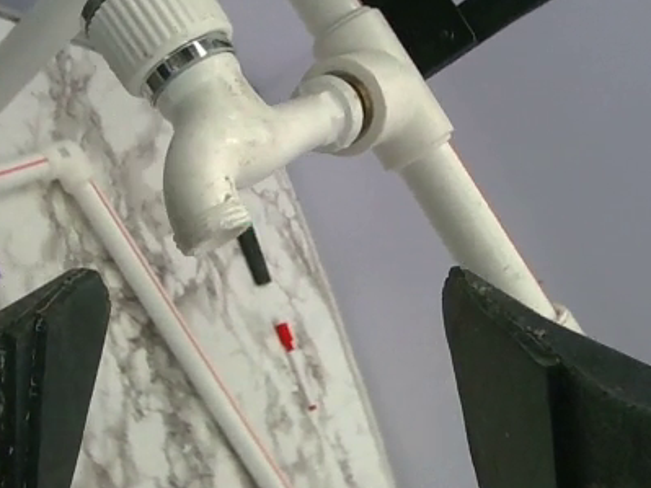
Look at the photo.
**Estimate how far from the lens the spot at (638, 134) is. Measure in mm.**
685 mm

**Estimate how far from the lens the spot at (576, 196) is. Measure in mm.**
720 mm

**Estimate how far from the lens the spot at (420, 242) is. Measure in mm.**
836 mm

**Estimate how far from the lens the spot at (351, 7) is. Measure in mm.**
258 mm

**Estimate how far from the lens the spot at (35, 244) is. Measure in mm.**
552 mm

**Estimate how far from the lens the spot at (266, 59) is. Measure in mm.**
951 mm

**What is the direct line distance between the spot at (266, 59) and the spot at (35, 244) in mm?**
515 mm

